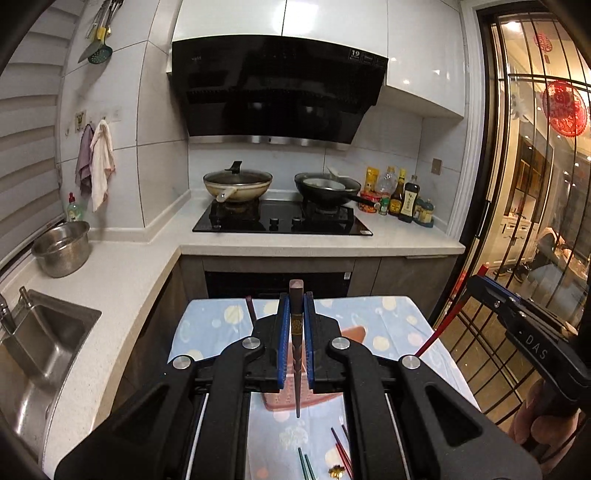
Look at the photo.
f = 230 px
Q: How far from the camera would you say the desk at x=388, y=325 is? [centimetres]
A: I'd say 56.3 cm.
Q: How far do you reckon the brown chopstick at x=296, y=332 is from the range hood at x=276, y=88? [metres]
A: Around 0.958 m.
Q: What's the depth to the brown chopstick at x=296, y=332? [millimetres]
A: The depth is 116 mm.
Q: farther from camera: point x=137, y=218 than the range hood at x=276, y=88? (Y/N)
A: N
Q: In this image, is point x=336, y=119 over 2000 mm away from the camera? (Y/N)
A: N
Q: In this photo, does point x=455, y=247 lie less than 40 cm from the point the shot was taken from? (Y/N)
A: N
